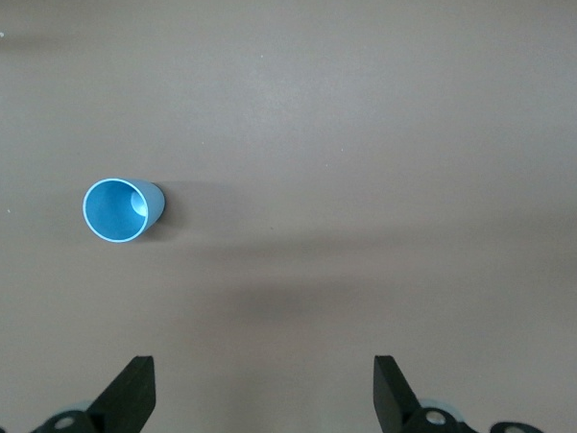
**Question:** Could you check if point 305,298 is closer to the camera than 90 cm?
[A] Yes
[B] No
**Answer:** A

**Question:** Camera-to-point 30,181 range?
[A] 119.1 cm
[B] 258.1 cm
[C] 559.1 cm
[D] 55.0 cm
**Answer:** D

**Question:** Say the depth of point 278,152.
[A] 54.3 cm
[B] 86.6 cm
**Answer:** A

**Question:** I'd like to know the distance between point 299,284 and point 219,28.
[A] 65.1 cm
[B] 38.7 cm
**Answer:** B

